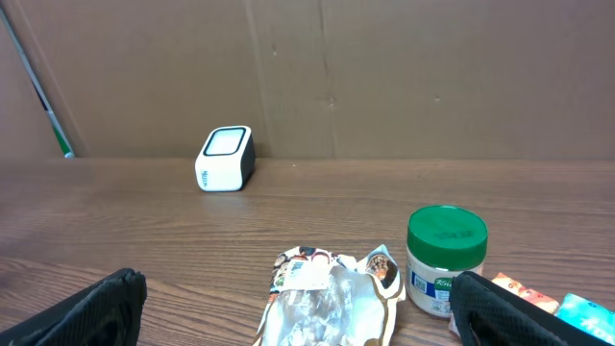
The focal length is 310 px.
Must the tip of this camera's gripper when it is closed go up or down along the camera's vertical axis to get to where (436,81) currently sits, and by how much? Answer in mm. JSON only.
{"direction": "up", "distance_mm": 193}

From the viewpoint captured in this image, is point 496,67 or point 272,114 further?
point 272,114

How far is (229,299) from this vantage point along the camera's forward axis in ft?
1.121

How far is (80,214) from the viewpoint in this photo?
22.33 inches

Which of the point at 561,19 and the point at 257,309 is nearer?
the point at 257,309

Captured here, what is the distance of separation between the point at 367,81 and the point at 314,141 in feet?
0.548

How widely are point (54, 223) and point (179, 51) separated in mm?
414

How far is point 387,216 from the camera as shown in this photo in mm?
446

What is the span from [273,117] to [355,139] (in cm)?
18.1

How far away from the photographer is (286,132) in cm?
67.7

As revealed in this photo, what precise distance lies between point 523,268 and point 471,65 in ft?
1.110

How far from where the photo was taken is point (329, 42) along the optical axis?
56.9cm

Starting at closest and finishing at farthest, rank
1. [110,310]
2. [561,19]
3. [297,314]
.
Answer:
1. [110,310]
2. [297,314]
3. [561,19]

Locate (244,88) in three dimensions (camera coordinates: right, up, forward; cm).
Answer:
(-12.8, 17.6, 66.4)

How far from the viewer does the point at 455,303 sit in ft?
0.309

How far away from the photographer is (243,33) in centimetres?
61.1

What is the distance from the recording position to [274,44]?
60.1 centimetres

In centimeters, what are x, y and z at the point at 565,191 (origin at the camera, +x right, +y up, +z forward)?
(37.6, -2.9, 44.5)

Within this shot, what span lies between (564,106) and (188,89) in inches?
28.42

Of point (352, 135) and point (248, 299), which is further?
point (352, 135)

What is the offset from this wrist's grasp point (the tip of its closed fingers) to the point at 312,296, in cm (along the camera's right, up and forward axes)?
(0.8, -8.0, 19.1)

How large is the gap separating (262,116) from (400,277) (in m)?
0.477

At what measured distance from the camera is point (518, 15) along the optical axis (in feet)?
1.531

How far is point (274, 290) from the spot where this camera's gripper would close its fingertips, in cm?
23.5

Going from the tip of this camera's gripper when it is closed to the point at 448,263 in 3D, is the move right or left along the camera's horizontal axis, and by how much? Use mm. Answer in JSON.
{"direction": "right", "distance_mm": 118}

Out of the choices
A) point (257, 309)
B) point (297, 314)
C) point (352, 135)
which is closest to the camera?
point (297, 314)

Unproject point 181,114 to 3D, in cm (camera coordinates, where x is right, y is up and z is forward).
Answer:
(-29.8, 13.7, 75.0)
